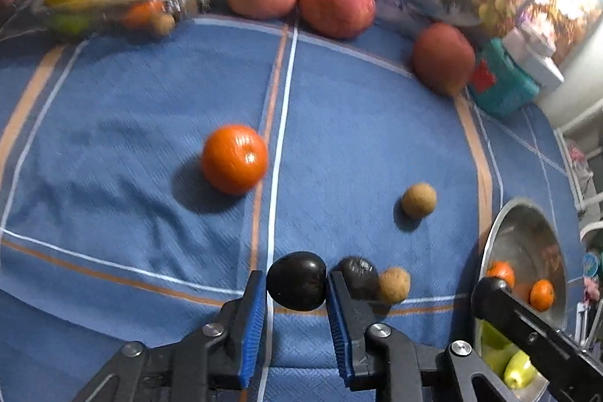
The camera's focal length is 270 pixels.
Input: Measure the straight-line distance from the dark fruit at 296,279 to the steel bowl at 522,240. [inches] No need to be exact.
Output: Looks like 11 inches.
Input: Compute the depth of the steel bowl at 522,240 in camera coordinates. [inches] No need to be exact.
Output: Maybe 9 inches.
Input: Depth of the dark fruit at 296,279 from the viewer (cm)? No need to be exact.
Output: It's 11 centimeters away.
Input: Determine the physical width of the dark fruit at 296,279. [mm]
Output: It's about 27 millimeters across.
